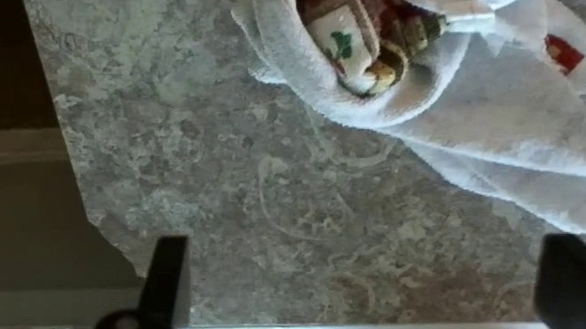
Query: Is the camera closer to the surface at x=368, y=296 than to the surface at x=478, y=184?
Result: Nope
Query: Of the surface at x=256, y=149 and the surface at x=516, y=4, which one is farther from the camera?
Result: The surface at x=256, y=149
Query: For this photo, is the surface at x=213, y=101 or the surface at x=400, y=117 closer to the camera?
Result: The surface at x=400, y=117
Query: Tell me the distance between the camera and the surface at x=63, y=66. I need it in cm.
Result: ~43.3 centimetres
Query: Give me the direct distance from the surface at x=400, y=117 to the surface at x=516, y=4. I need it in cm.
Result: ~8.6 centimetres
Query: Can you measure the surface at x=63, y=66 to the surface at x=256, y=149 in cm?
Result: ~14.4 centimetres
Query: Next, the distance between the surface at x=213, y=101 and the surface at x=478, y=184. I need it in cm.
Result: ~18.6 centimetres
